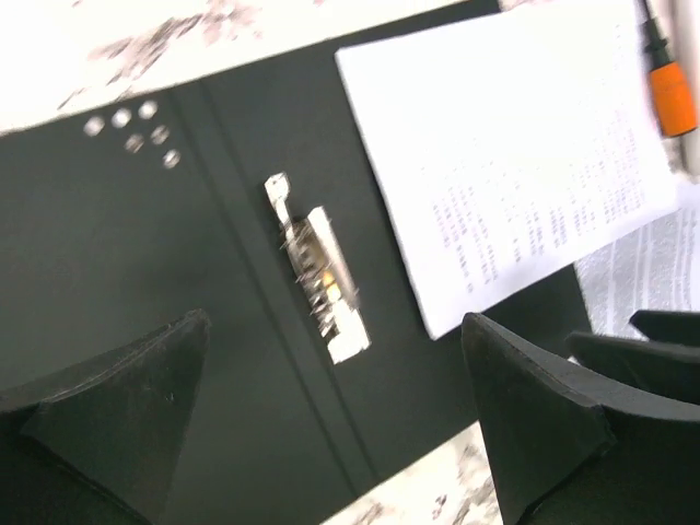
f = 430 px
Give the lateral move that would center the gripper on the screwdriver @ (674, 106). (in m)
Right by 0.295 m.
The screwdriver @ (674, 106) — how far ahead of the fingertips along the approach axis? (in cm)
27.4 cm.
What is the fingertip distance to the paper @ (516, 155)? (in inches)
10.3 in.
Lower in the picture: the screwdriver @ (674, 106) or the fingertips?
The fingertips.
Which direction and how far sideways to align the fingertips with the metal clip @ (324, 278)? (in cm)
Left by 1.3 cm.
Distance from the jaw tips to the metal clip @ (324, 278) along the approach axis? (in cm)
9.9 cm.
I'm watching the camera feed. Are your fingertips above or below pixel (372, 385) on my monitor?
Above.
